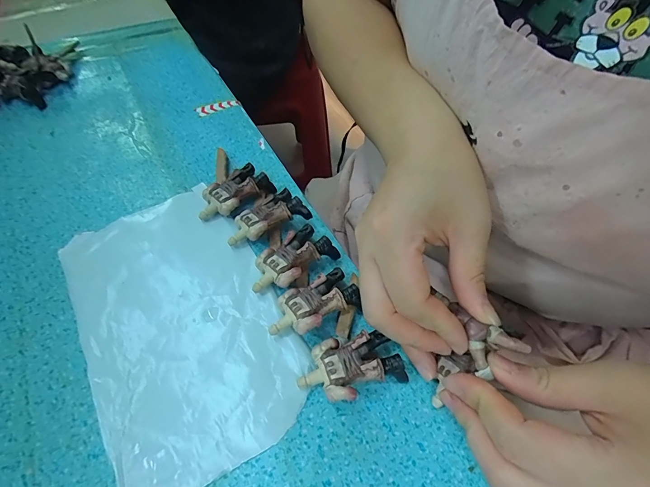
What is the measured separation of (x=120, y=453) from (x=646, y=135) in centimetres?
29.0

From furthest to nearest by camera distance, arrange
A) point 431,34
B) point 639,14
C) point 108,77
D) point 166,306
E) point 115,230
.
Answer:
point 108,77, point 115,230, point 166,306, point 431,34, point 639,14

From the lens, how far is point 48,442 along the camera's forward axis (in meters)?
0.187

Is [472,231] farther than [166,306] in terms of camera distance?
No

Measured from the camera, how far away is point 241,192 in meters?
0.273

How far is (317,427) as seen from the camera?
19.5 centimetres

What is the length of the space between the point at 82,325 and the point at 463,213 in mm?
240

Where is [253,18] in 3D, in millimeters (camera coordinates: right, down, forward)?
(-137, -432, 673)

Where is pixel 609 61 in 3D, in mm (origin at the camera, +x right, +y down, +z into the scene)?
(129, -82, 159)

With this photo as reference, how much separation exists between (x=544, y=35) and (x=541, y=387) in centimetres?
17.0

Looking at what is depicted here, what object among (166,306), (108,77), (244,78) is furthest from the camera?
(244,78)

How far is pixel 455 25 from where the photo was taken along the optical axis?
0.611ft

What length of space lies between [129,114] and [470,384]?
36.8 cm

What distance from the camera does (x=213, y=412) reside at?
0.196 m

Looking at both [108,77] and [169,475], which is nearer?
[169,475]

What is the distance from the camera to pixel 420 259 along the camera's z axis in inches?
6.72

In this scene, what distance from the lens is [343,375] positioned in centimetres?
19.8

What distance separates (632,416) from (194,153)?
337 mm

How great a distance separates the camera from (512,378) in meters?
0.176

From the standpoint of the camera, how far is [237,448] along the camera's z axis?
187mm

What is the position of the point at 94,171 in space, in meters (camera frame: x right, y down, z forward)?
(-0.196, -0.061, 0.299)

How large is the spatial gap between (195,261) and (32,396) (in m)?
0.117
